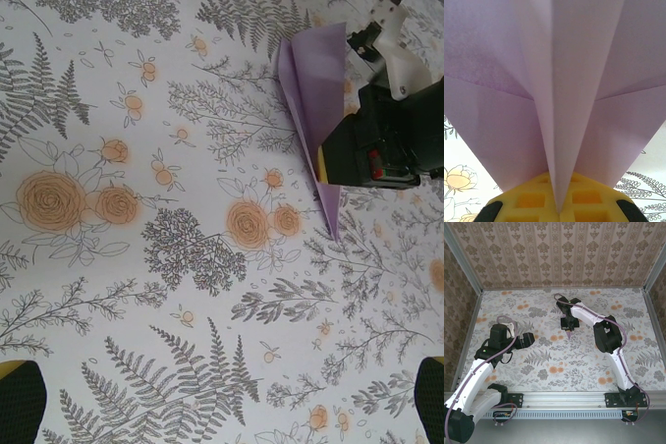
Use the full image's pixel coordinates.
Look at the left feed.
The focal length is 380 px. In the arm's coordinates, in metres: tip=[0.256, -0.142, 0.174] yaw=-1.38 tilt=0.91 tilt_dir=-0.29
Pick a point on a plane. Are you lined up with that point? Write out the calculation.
Plane: at (314, 93)
Where the gripper would land if lowered straight down: (88, 370)
Offset right in the picture ≈ 0.189 m
Offset up in the picture ≈ 0.256 m
Picture right, in the arm's axes = (cos(yaw), sin(yaw)) = (cos(-1.38), sin(-1.38)) = (0.190, -0.982)
Picture up, in the arm's axes = (-sin(yaw), cos(yaw)) = (0.982, 0.190)
Move = offset right × picture right + offset up × picture up = 0.189 × (0.190, -0.982) + 0.256 × (0.982, 0.190) = (0.287, -0.137) m
Target = tip + move = (0.256, -0.142) + (0.287, -0.137) = (0.543, -0.279) m
Length of the move = √(0.287² + (-0.137)²) = 0.318 m
Lined up (within 0.02 m)? 0.318 ≥ 0.02, so no
